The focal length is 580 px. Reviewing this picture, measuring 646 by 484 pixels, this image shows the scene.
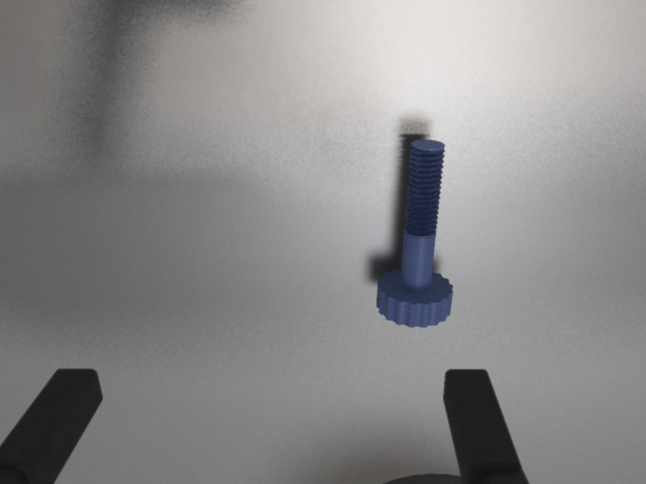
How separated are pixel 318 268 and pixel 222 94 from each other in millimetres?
64

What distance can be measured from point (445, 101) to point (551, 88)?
1.24 inches

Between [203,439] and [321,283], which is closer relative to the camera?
[321,283]

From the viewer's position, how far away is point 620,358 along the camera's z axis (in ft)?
0.697

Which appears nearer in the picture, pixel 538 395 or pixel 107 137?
pixel 107 137

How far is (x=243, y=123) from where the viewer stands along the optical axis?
173 mm

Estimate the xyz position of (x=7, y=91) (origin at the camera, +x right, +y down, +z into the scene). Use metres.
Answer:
(-0.091, -0.043, 0.168)

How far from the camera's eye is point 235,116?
0.172 meters

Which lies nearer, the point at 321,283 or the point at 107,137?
the point at 107,137

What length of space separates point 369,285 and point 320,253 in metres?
0.021

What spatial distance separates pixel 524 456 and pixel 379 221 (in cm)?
12.2

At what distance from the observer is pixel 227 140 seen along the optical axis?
17.5 cm

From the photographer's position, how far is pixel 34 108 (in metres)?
0.170

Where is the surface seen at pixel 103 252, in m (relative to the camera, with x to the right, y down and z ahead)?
(-0.072, 0.003, 0.190)

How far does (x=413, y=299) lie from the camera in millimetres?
175

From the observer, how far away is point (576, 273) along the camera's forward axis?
0.196 meters

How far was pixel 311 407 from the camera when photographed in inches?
8.66
